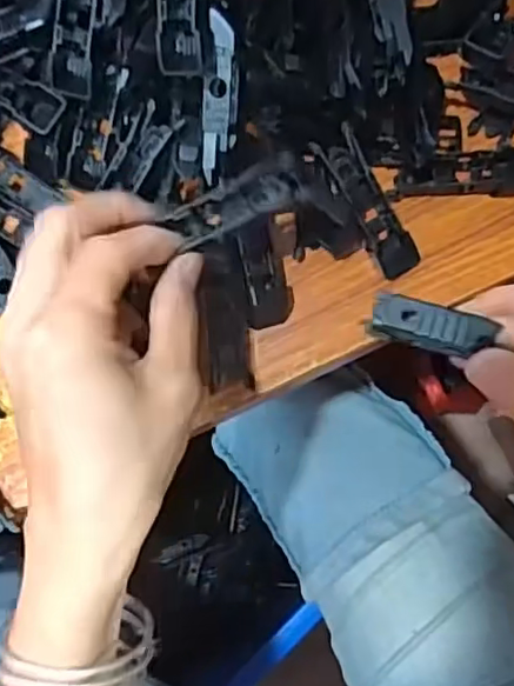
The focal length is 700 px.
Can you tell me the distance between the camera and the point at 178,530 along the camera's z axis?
73.9cm

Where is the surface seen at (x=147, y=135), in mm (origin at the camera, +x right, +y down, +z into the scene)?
(-45, -86, 322)

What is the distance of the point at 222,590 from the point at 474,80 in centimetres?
59.4

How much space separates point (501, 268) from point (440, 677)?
0.801ft

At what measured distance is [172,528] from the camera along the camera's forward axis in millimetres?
738

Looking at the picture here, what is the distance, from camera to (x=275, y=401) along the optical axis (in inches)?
18.88

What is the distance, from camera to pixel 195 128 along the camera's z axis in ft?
1.05

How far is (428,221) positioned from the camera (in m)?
0.34

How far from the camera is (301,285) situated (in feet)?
1.11

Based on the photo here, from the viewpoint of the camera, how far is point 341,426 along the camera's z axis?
467 millimetres

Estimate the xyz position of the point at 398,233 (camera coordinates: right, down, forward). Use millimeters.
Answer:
(68, -48, 332)

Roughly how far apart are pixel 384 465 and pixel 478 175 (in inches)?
7.88

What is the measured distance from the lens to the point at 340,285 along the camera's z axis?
337mm

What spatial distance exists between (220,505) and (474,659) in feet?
1.26

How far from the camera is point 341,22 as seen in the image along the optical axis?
12.23 inches

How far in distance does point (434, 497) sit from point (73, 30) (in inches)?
12.77

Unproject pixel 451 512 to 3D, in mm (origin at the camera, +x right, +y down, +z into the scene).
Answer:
(127, 112, 436)
